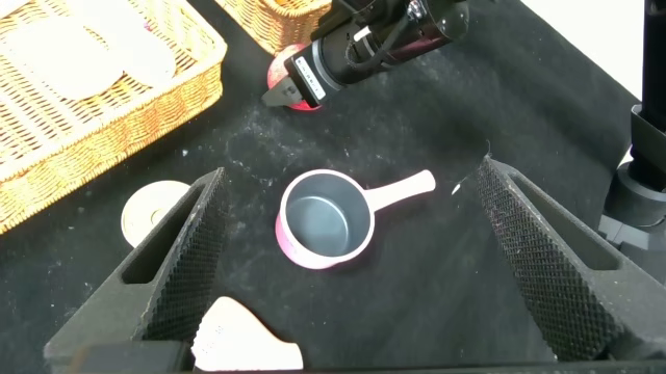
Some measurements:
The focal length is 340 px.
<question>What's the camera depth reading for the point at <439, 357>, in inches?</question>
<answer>13in</answer>
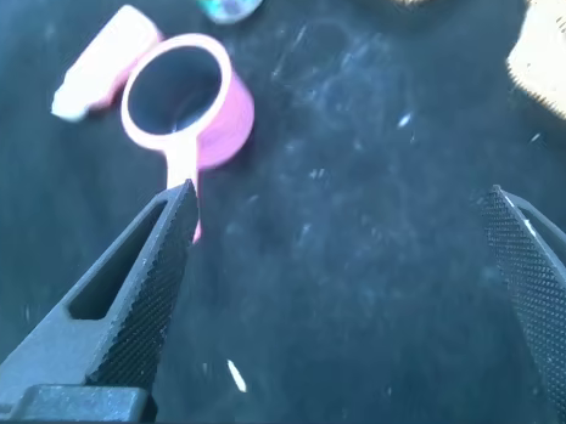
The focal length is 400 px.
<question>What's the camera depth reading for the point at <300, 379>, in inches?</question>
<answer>10in</answer>
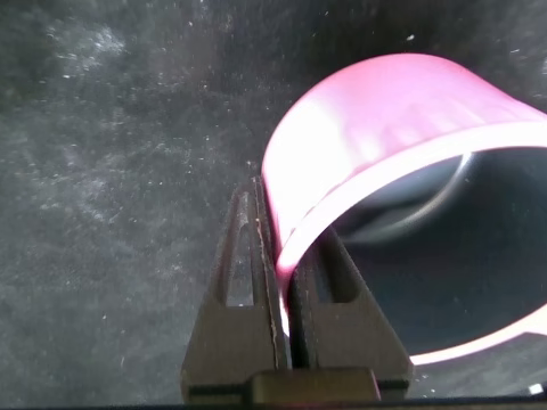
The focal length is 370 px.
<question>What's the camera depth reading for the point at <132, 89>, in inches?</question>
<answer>4in</answer>
